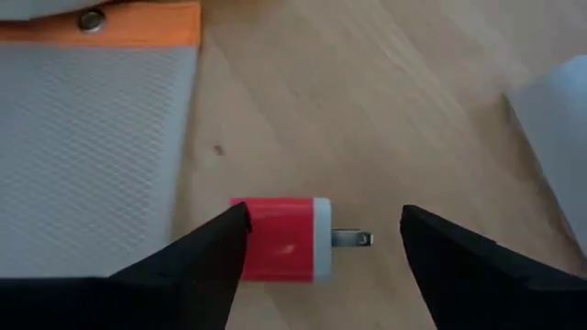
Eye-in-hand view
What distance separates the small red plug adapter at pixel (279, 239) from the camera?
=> 4 in.
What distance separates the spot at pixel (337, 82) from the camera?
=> 6 in.
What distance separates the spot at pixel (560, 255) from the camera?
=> 6 in.
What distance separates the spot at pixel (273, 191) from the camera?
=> 6 in.
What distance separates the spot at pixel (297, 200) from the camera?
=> 5 in.
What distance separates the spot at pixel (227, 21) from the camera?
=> 6 in.
